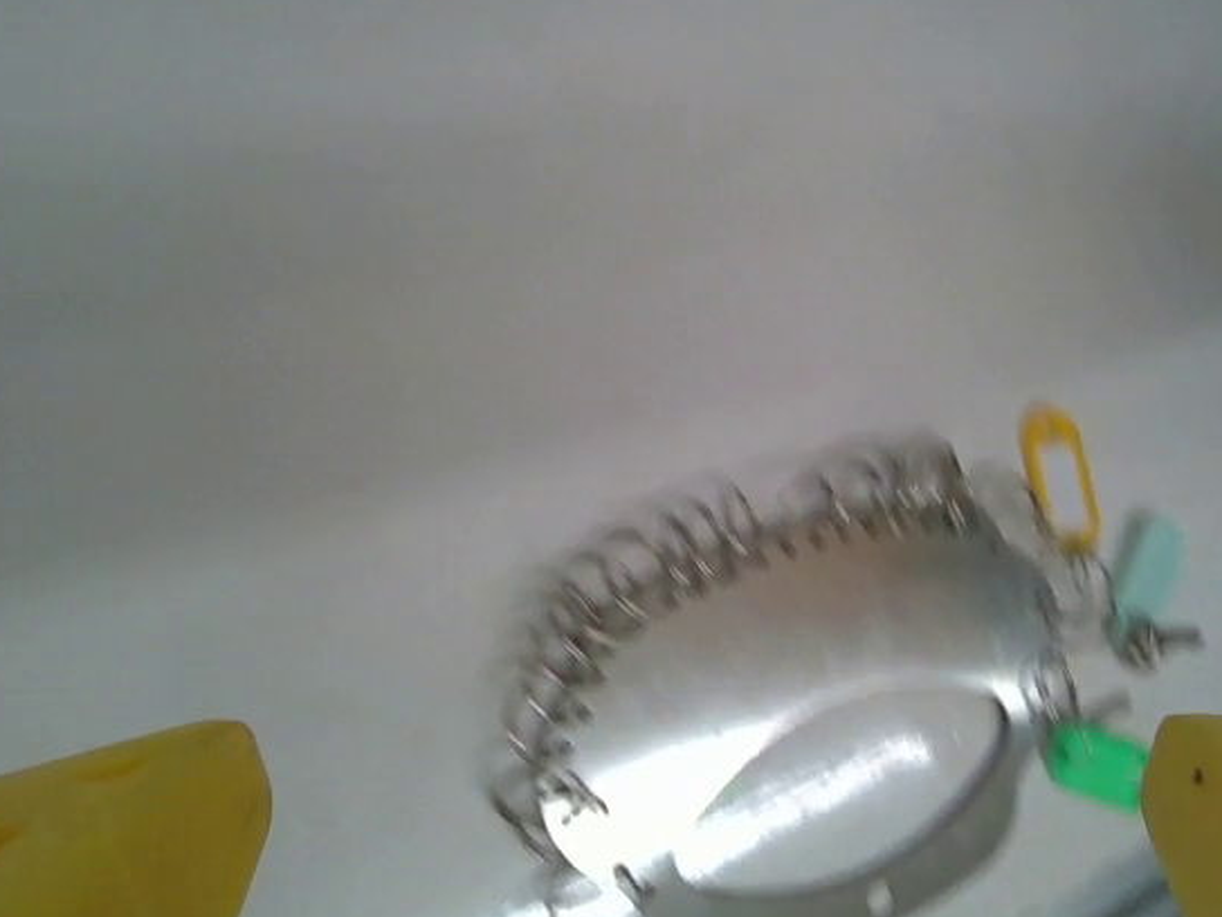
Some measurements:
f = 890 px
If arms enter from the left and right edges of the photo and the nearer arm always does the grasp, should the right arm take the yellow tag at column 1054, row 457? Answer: yes
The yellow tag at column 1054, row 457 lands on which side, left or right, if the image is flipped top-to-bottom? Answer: right
